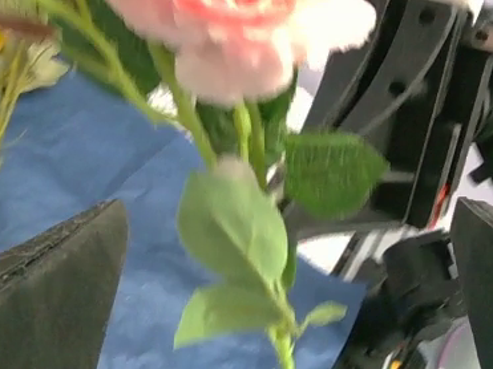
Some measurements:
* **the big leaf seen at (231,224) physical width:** 4 centimetres
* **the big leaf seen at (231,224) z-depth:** 18 centimetres
